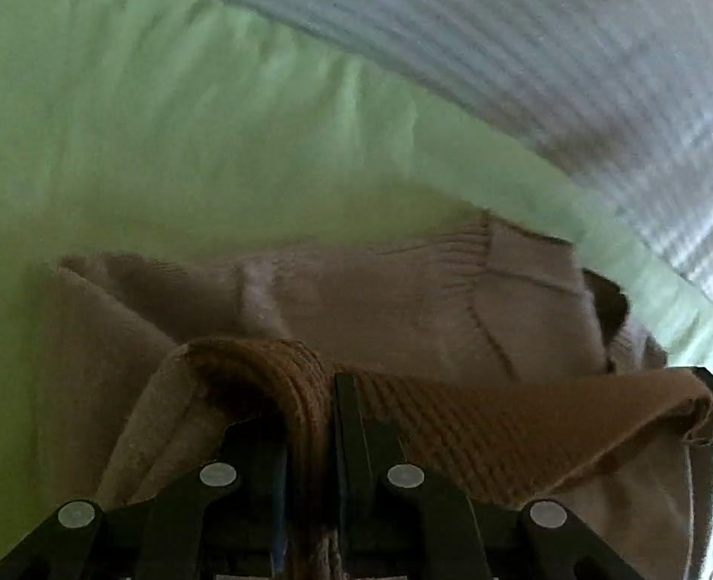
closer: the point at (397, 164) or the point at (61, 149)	point at (61, 149)
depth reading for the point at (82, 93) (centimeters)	11.2
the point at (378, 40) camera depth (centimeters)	16.0
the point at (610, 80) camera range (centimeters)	17.5
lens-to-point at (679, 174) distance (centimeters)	24.2
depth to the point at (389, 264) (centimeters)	16.6
